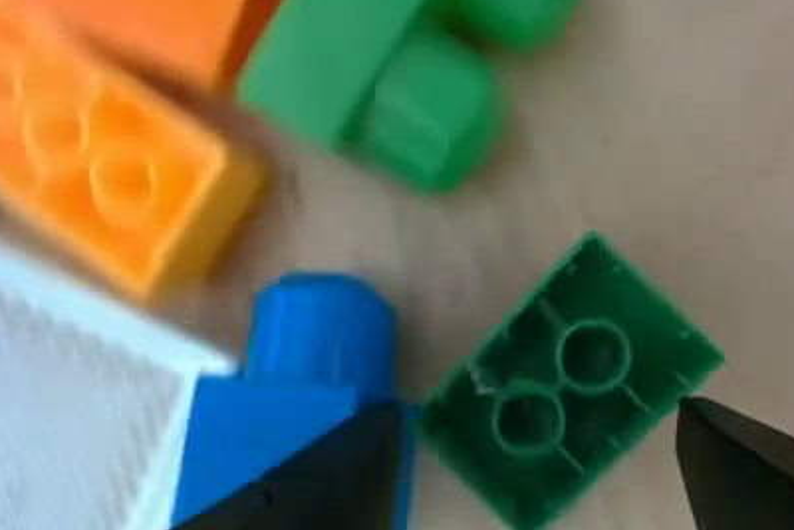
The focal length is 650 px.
If a scanner moves across this frame right to left, which of the green brick at (362, 78) or the orange plate brick at (88, 153) gets scanned earlier? the green brick
To extend this photo's scene beyond the gripper, continuing away from the orange plate brick at (88, 153), should I add canvas on the left or right edge? right
